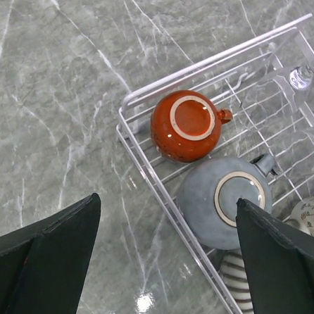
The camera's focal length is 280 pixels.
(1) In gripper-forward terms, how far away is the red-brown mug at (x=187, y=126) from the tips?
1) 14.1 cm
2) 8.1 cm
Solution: 1)
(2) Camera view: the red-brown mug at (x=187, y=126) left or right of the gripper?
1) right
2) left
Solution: 1)
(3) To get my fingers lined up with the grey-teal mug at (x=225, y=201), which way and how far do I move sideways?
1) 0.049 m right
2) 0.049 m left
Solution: 1)
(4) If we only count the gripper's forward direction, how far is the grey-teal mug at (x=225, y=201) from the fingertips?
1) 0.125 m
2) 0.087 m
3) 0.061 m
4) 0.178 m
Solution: 3)
